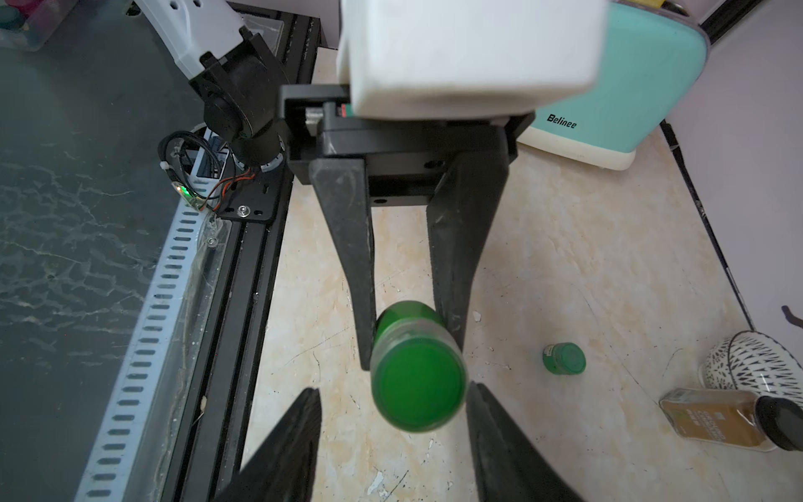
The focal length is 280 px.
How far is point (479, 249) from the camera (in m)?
0.11
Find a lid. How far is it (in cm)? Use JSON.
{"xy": [570, 356], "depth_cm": 33.0}
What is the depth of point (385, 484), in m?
0.29
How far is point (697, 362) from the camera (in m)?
0.39
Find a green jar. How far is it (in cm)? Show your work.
Position in the image: (419, 375)
Edges: (370, 370), (464, 362)
Apparent size = √((464 − 370)² + (370 − 362)²) = 94 px
Physical size ≈ 3.1 cm
Depth = focal length × physical size / apparent size = 280 × 3.1 / 94 = 9.2 cm
